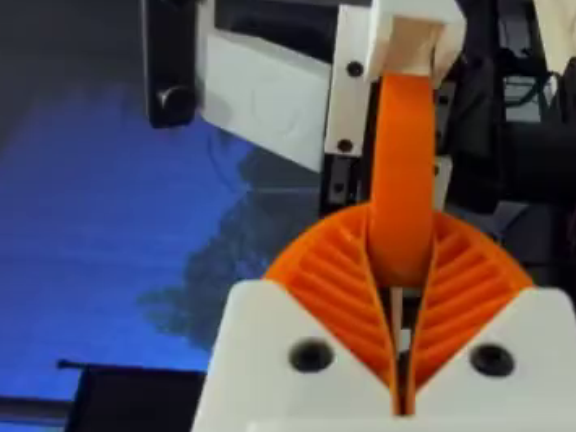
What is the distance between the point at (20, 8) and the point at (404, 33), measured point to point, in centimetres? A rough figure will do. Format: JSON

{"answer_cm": 332}

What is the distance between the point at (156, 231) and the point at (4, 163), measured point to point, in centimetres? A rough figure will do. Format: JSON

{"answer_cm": 70}

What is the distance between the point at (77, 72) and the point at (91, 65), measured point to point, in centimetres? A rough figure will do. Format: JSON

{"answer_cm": 7}

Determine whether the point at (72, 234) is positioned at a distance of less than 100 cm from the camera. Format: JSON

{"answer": false}

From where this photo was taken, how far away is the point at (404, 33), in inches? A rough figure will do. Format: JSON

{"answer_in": 9}

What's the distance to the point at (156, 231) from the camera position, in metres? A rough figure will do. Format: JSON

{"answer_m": 2.64}

